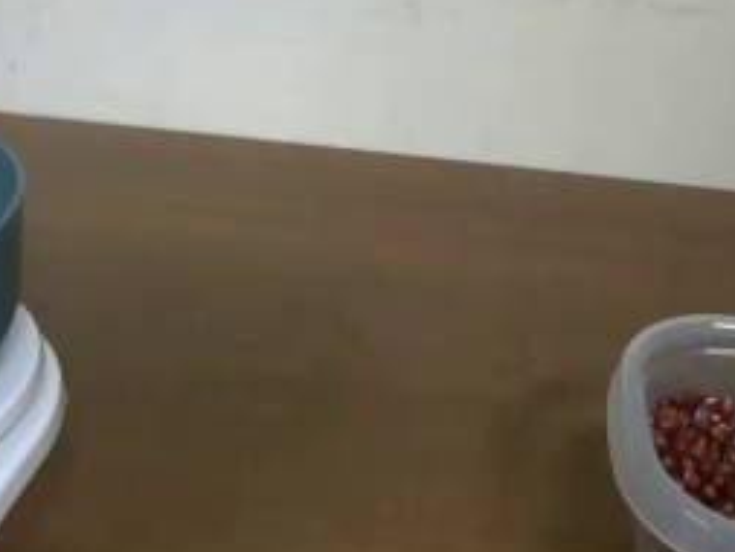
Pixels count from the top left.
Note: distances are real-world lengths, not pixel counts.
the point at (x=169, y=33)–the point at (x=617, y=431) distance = 45 centimetres
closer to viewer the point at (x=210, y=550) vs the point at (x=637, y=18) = The point at (x=210, y=550)
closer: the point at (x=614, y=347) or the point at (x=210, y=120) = The point at (x=614, y=347)
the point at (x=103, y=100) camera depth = 65 centimetres
